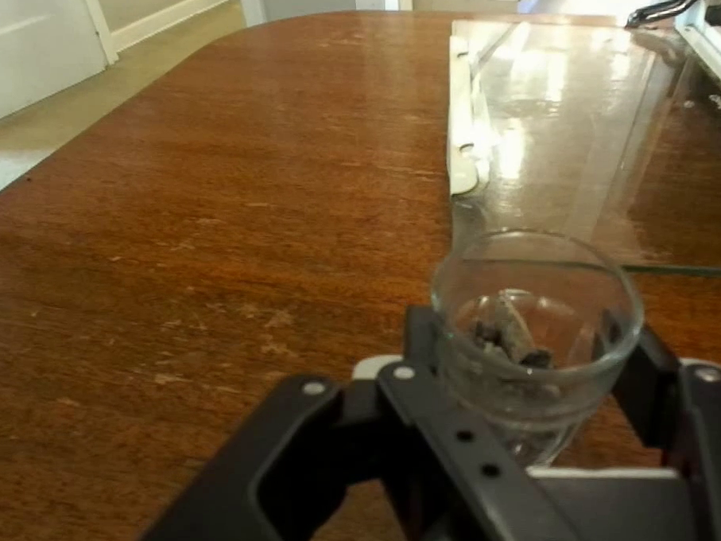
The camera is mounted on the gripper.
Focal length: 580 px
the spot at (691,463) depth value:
9 centimetres
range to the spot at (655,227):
27 centimetres
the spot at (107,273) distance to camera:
29 centimetres
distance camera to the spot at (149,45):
291 centimetres
